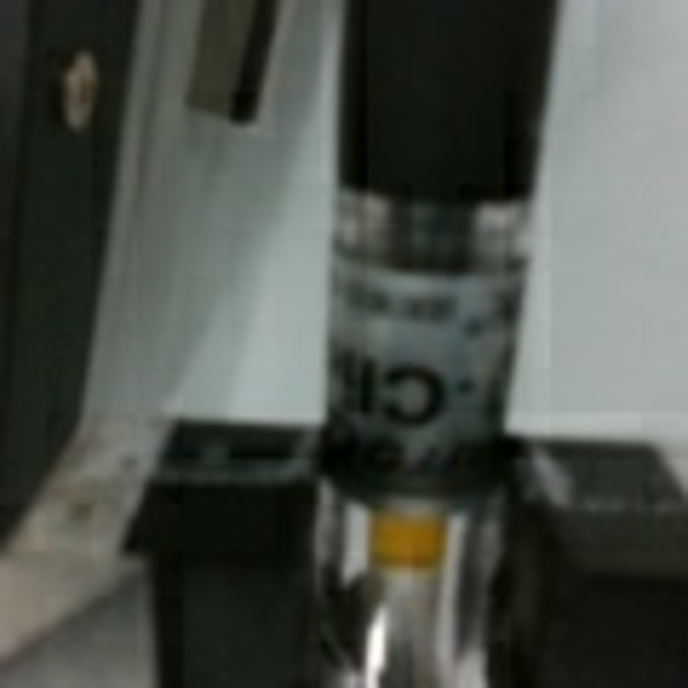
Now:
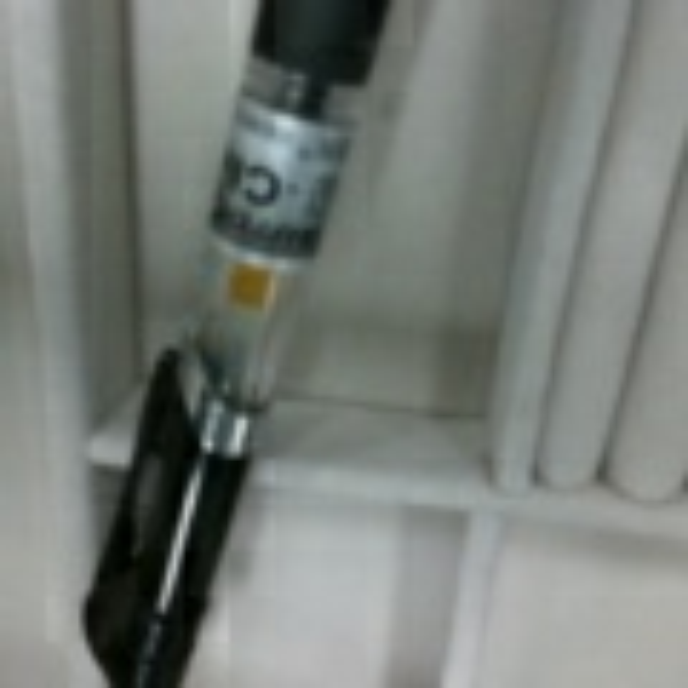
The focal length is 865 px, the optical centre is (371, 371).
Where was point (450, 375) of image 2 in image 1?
out of view
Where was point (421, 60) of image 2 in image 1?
out of view
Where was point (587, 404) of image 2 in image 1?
out of view
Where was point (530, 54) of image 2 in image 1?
out of view
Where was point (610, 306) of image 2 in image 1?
out of view
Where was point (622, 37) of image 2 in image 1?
out of view
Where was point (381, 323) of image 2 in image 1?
out of view
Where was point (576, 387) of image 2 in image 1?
out of view
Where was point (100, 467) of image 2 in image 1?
out of view
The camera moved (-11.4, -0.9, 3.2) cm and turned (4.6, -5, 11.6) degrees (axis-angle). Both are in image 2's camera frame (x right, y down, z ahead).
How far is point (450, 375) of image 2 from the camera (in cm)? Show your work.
Same point in image 1: out of view, so can't triangulate
Depth by eye ≈ 12.4 cm
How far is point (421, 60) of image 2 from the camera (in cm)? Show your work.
Same point in image 1: out of view, so can't triangulate
Depth by eye ≈ 10.5 cm
